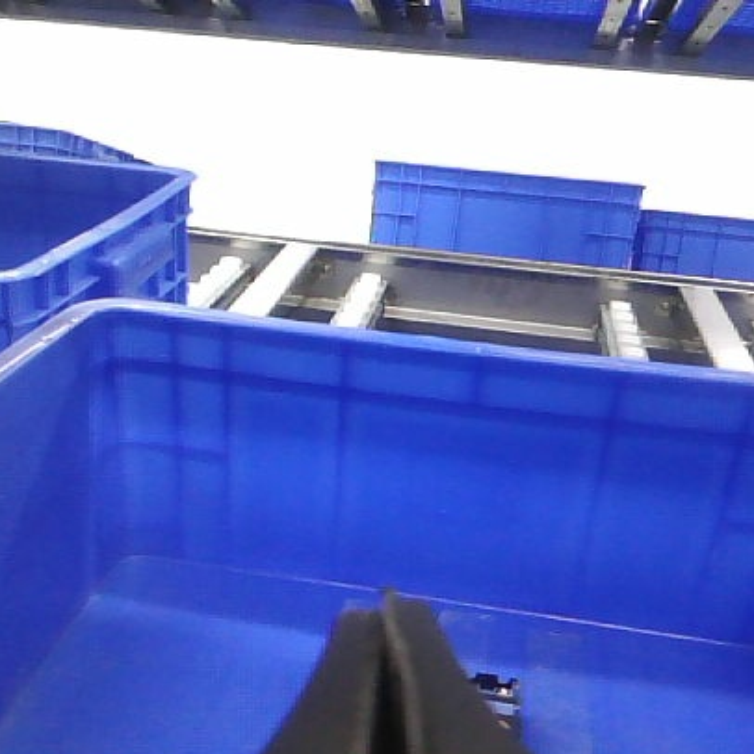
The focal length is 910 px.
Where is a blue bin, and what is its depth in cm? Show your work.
Position in the image: (448, 208)
Edges: (374, 203), (636, 227)
Size in the image = √((636 - 374)² + (227 - 203)²) = 263 px
True size ≈ 41.6 cm
Distance = focal length × true size / size in the image = 910 × 41.6 / 263 = 143.9 cm
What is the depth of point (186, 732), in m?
0.442
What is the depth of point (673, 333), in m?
1.125
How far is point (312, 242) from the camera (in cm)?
115.3
